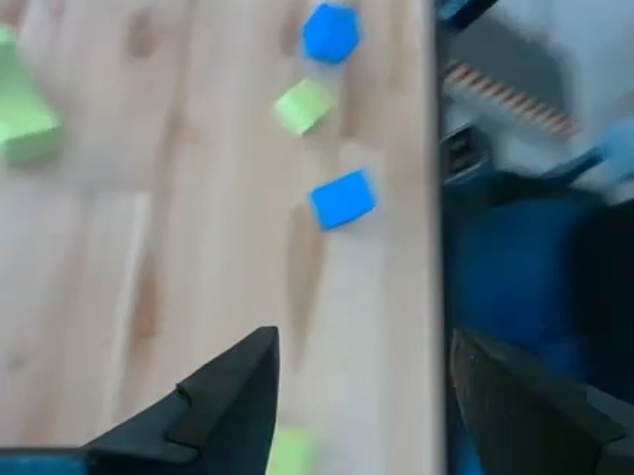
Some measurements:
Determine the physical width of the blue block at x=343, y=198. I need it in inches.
1.7
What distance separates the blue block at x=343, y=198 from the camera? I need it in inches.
13.4
